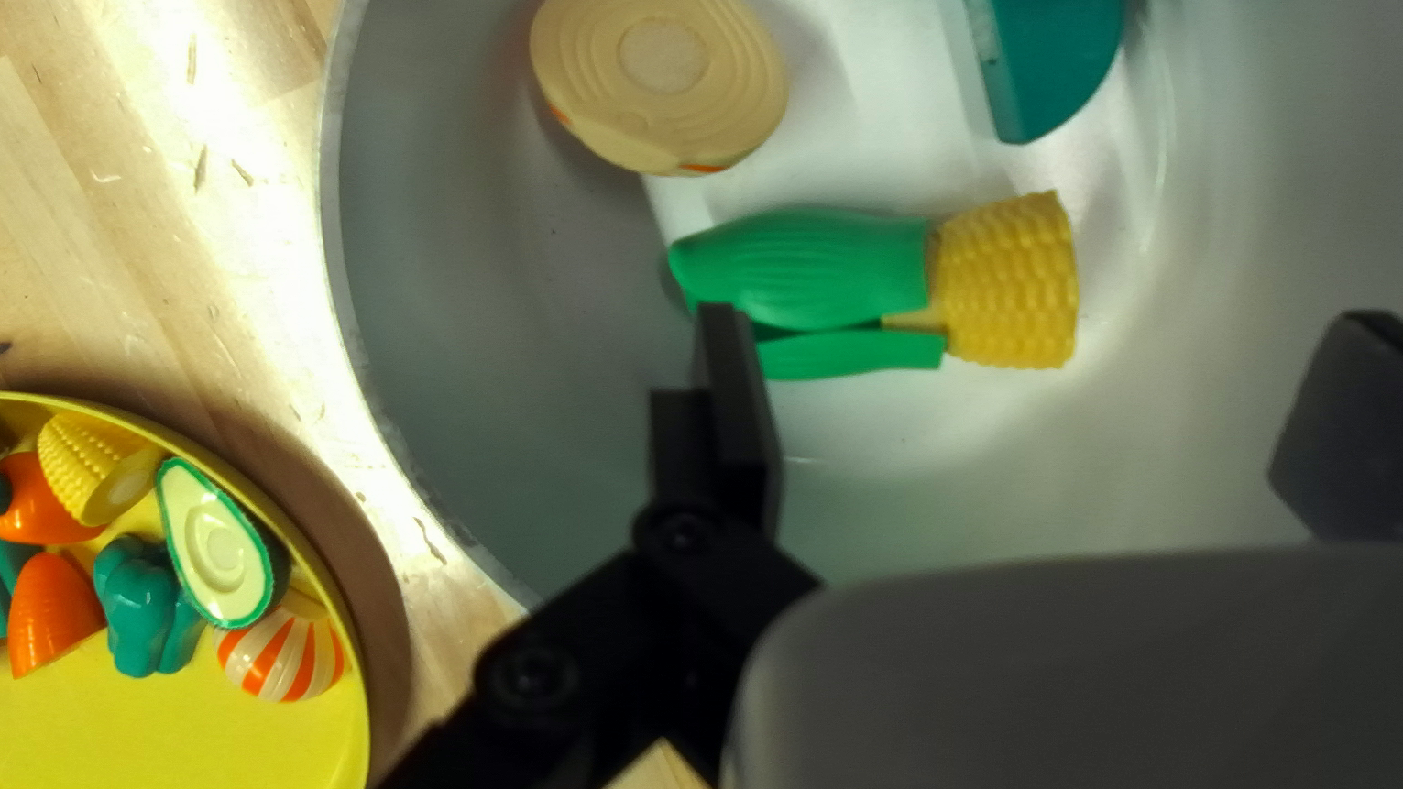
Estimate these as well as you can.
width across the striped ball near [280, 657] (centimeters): 4.2
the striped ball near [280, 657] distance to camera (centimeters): 36.2
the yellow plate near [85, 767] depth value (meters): 0.423
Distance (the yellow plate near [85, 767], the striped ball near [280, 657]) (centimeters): 13.9
